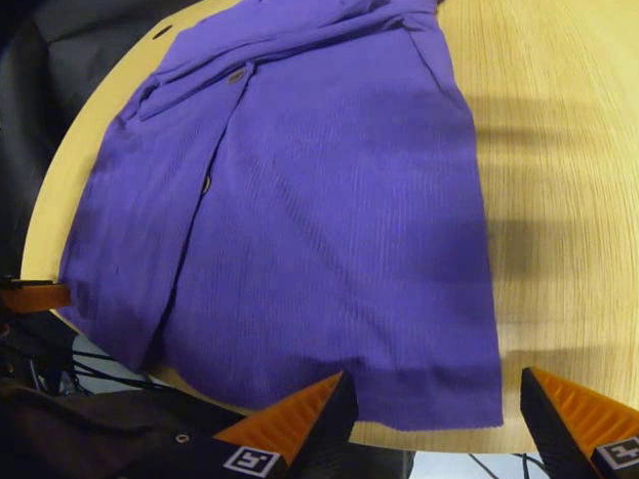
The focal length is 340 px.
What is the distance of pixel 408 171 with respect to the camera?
0.586 feet

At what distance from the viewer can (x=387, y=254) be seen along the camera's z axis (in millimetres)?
169

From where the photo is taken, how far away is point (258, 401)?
0.573 feet

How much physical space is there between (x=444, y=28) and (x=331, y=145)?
178 mm

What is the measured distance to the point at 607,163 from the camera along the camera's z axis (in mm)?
137

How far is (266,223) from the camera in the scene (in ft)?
0.66

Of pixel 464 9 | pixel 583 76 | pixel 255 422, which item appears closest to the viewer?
pixel 255 422

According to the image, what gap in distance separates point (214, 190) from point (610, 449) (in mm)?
257

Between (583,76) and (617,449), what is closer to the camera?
(617,449)

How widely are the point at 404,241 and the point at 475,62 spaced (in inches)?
6.84

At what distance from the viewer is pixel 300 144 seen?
0.693ft

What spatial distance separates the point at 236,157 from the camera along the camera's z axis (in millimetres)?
227

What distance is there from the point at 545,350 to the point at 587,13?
38.9 cm

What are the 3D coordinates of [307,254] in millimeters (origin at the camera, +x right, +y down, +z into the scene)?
(-7, 10, 186)

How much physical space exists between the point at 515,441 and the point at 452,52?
1.014ft

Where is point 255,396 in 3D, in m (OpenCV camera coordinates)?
(-0.045, 0.103, 0.176)

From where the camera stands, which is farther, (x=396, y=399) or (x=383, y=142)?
(x=383, y=142)

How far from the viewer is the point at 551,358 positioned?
0.12 m

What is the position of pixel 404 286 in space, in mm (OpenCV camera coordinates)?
(42, 27, 161)

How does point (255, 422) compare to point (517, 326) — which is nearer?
point (255, 422)

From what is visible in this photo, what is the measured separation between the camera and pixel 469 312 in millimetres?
146

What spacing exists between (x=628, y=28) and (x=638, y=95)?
0.517ft

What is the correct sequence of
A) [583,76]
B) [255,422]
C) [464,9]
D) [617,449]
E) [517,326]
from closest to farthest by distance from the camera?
[617,449]
[255,422]
[517,326]
[583,76]
[464,9]
